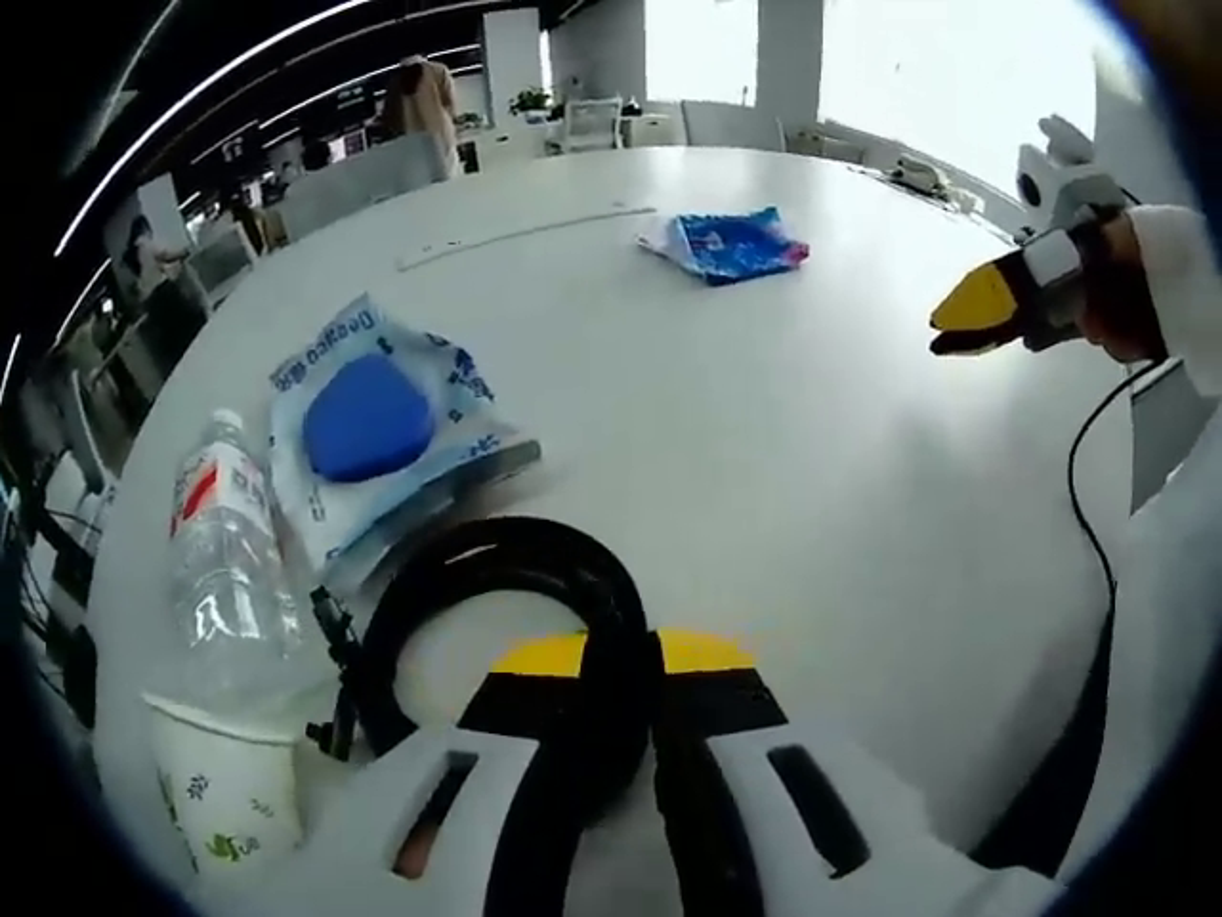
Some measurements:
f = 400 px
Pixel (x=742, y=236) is 16 millimetres above the table.
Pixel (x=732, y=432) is 0 millimetres above the table.
